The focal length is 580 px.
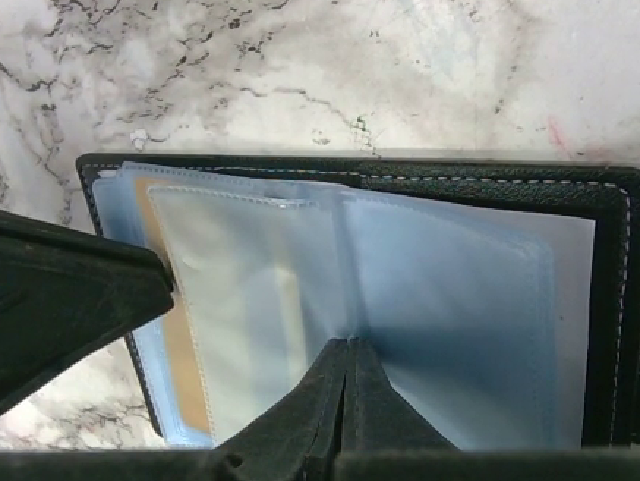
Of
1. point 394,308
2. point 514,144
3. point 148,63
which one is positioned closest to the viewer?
point 514,144

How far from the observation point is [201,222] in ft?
0.51

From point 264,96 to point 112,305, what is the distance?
0.07m

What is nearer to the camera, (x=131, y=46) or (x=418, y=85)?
(x=418, y=85)

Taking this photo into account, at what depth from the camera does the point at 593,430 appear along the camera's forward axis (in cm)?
11.0

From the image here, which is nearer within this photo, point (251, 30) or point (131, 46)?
point (251, 30)

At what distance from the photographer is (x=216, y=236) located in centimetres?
15.4

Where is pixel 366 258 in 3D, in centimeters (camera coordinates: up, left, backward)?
(-0.4, -1.1, -13.0)

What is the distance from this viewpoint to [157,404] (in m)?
0.20

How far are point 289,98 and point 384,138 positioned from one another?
0.03 metres

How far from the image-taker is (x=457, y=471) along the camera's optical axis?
32 millimetres

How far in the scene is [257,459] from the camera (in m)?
0.07

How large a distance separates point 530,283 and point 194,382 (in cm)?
11.6

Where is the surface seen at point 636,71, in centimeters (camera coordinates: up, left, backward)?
(2.8, -5.2, -9.2)

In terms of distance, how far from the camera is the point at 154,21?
146 mm

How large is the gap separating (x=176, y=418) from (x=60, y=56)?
11.7 centimetres

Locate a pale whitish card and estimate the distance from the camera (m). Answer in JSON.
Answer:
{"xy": [246, 311], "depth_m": 0.158}

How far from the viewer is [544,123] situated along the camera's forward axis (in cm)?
10.3
